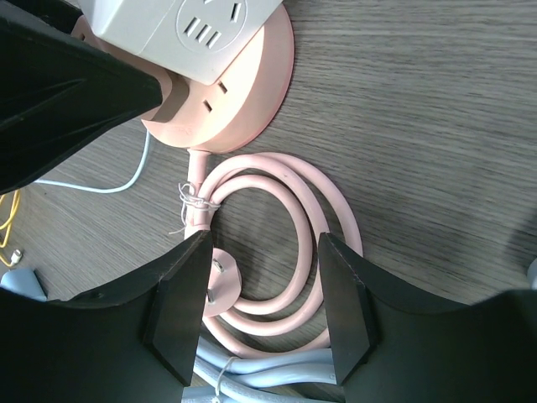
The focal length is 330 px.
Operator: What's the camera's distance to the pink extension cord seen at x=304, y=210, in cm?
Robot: 16.8 cm
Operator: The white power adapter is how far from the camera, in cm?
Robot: 13.5 cm
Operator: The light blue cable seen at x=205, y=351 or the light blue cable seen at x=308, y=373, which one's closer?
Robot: the light blue cable seen at x=308, y=373
